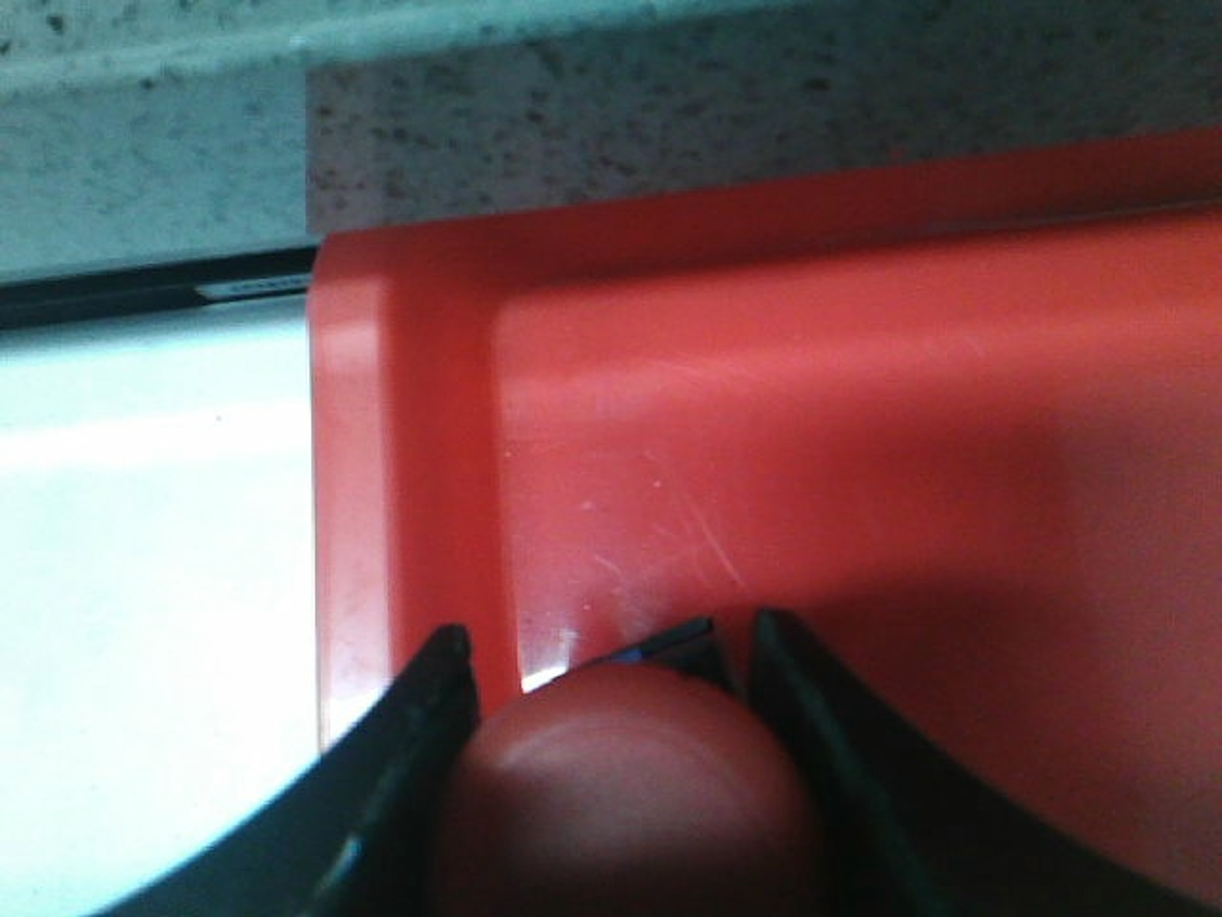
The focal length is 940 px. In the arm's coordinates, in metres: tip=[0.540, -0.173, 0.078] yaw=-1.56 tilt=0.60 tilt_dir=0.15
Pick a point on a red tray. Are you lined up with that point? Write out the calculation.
Red tray: at (613, 421)
Going straight down, the gripper lands at: (629, 694)
Offset right in the image ≈ -0.006 m
Offset up in the image ≈ 0.048 m
Image right, in the arm's axes = (cos(yaw), sin(yaw)) = (cos(-1.56), sin(-1.56)) = (0.011, -1.000)
Image up, in the arm's axes = (-sin(yaw), cos(yaw)) = (1.000, 0.011)
Move = offset right × image right + offset up × image up = -0.006 × (0.011, -1.000) + 0.048 × (1.000, 0.011) = (0.048, 0.007) m
Goal = tip + move = (0.540, -0.173) + (0.048, 0.007) = (0.588, -0.166) m
Distance to move = √(0.048² + 0.007²) = 0.049 m
Lined up (within 0.02 m)? 0.049 ≥ 0.02, so no
